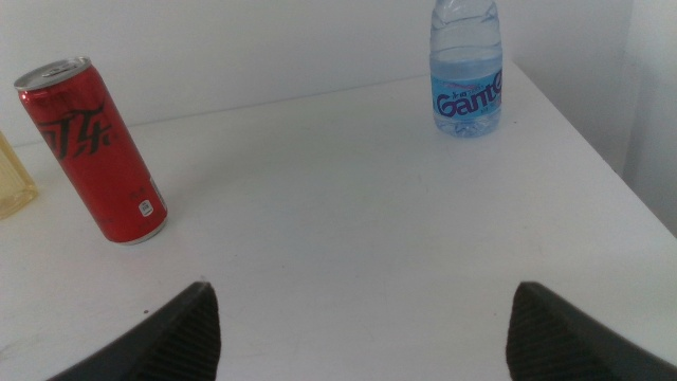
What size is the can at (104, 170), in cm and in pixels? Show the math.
Real size ≈ 15.5 cm
Edges: (47, 64), (142, 241)
Size in the image = √((142 − 47)² + (241 − 64)²) = 201 px
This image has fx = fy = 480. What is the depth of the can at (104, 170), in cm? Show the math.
Depth = focal length × real size ÷ size in the image = 480 × 15.5 ÷ 201 = 37.0 cm
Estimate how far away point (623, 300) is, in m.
0.279
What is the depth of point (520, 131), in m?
0.459
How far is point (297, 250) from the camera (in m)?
0.369
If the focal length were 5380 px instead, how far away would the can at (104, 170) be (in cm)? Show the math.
Depth = focal length × real size ÷ size in the image = 5380 × 15.5 ÷ 201 = 414.9 cm
